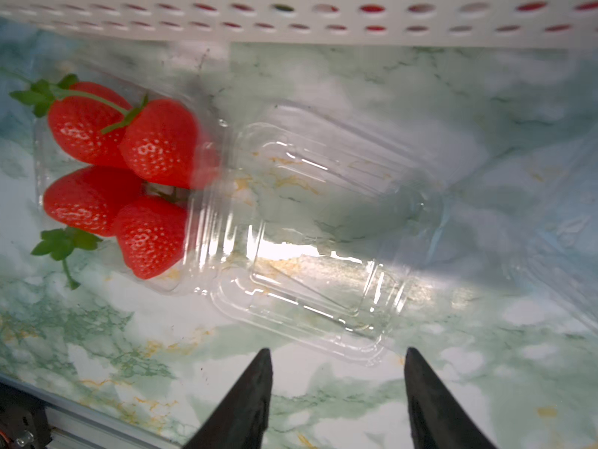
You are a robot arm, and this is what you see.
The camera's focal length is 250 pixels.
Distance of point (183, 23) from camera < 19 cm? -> Yes
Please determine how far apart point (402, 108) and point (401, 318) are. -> Point (401, 318) lies at a distance from point (402, 108) of about 10.5 cm.
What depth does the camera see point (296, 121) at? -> The picture puts point (296, 121) at a depth of 13.3 cm.
